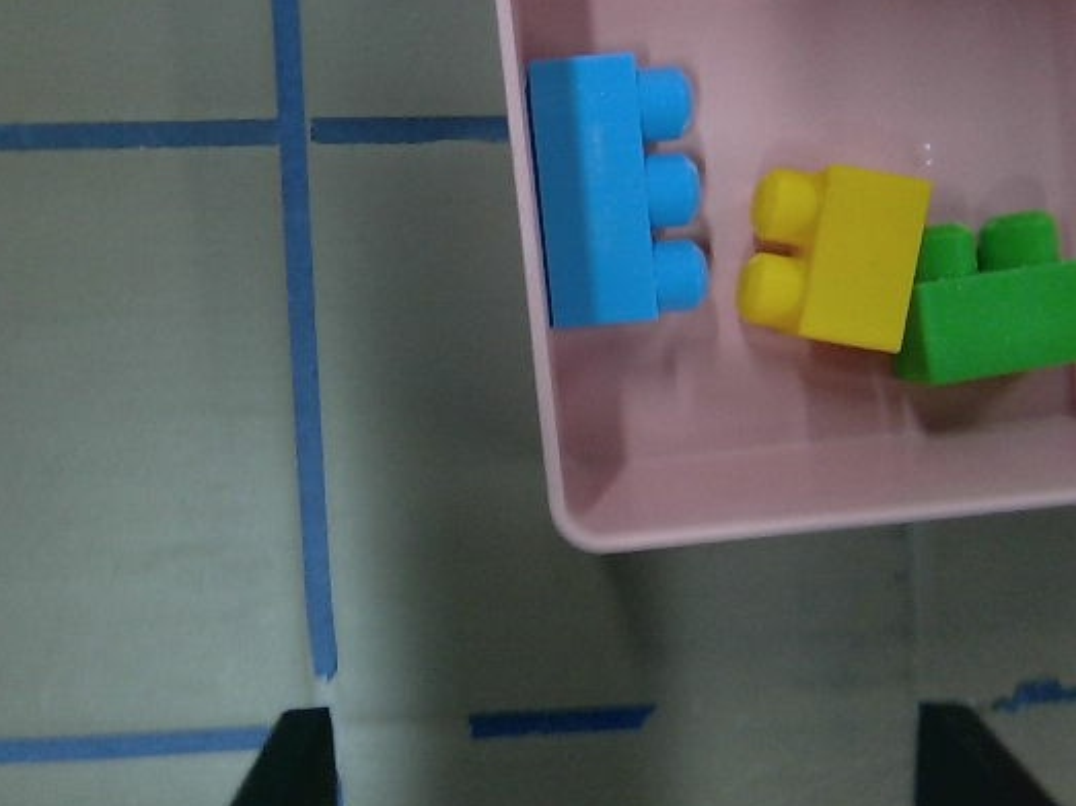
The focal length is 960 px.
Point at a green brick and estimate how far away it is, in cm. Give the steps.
Location: (988, 321)
Endpoints: (978, 246), (999, 374)
Apparent size = √((999 − 978)² + (374 − 246)²) = 130 px
Physical size ≈ 5.2 cm
Distance from the camera = focal length × physical size / apparent size = 960 × 5.2 / 130 = 38.4 cm
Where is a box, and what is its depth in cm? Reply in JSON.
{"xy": [992, 38], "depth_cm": 36.2}
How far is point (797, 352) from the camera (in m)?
0.378
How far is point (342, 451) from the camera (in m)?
0.375
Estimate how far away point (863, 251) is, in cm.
35.2
